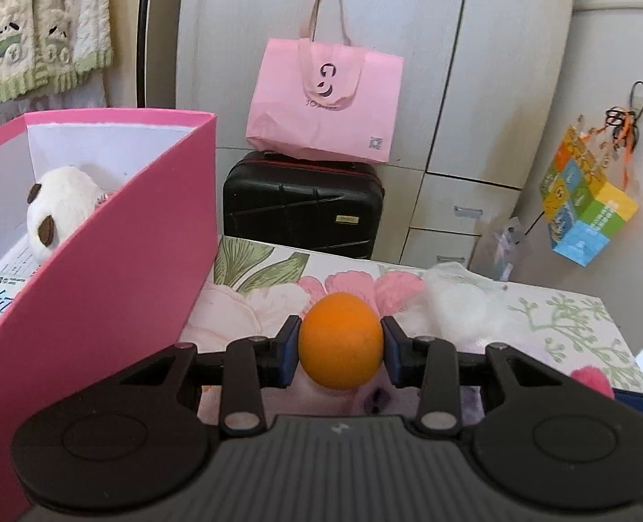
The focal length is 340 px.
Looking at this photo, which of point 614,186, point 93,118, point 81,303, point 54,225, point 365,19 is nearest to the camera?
point 81,303

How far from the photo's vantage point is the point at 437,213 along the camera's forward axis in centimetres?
96.4

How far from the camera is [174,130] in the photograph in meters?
0.20

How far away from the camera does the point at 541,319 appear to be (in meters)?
0.24

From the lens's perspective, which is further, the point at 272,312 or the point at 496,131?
the point at 496,131

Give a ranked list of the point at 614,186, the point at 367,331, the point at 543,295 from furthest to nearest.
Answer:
the point at 614,186 → the point at 543,295 → the point at 367,331

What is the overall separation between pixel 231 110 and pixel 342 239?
1.443 feet

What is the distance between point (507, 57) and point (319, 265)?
0.83 meters

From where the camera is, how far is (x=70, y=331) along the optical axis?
0.08 meters

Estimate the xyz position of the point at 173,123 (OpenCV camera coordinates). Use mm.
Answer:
(-100, -90, 195)

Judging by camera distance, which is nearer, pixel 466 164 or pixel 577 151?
pixel 577 151

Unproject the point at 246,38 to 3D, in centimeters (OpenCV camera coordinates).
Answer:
(-18.8, -53.1, 67.0)

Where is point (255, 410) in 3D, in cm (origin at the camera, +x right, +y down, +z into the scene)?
(-1.5, 3.3, 6.9)

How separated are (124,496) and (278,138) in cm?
70.6

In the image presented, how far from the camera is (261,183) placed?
683 mm

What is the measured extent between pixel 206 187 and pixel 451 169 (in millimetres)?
831

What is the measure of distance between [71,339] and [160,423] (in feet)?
0.17

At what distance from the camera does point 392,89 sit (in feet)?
2.12

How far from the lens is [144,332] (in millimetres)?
140

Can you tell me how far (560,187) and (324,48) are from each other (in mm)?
616

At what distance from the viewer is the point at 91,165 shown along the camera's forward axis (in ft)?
0.70

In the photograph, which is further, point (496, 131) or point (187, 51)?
point (496, 131)

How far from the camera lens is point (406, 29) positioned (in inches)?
25.57
